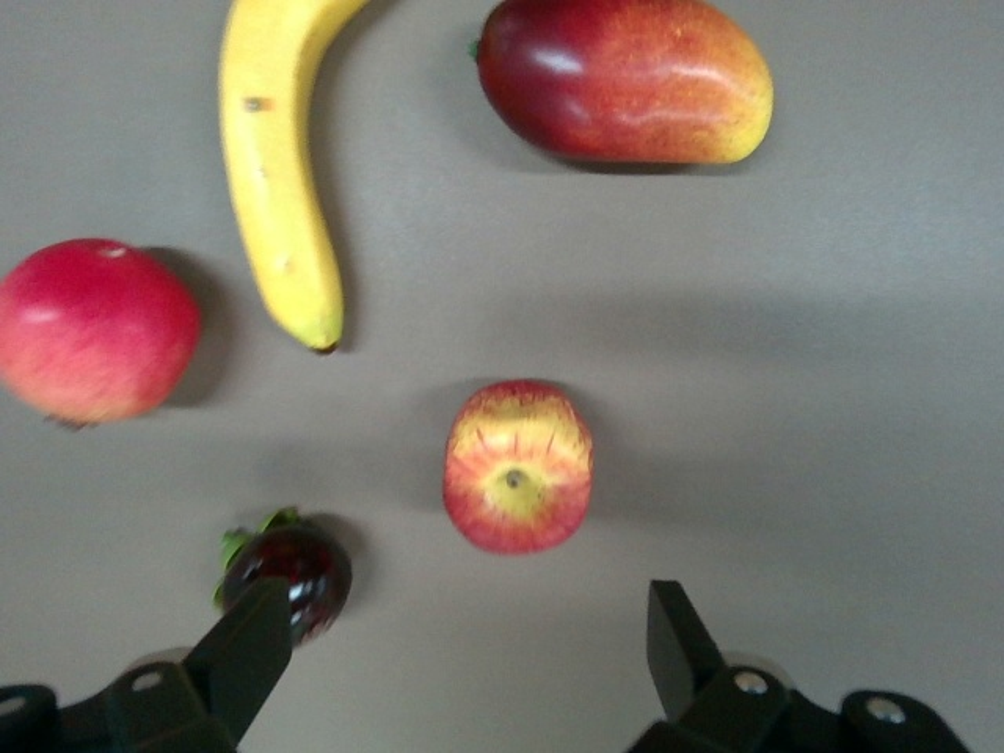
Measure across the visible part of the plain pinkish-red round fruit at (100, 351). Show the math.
True span ~ 7.7 cm
Opposite edges: (100, 239), (100, 421)
Span in the image = 421 - 239 = 182 px
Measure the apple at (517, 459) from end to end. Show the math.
True span ~ 7.7 cm
Opposite edges: (517, 380), (517, 552)
Span in the image = 552 - 380 = 172 px
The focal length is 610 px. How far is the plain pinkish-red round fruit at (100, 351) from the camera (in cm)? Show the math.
Depth = focal length * true span / span in the image = 610 * 7.7 / 182 = 25.8 cm
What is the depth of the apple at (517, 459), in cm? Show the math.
Depth = focal length * true span / span in the image = 610 * 7.7 / 172 = 27.3 cm
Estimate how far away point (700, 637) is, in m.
0.122
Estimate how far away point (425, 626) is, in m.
0.332
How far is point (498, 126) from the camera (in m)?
0.281
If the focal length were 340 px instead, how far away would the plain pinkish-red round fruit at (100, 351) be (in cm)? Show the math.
Depth = focal length * true span / span in the image = 340 * 7.7 / 182 = 14.4 cm
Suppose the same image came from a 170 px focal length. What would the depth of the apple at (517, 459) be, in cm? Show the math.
Depth = focal length * true span / span in the image = 170 * 7.7 / 172 = 7.6 cm
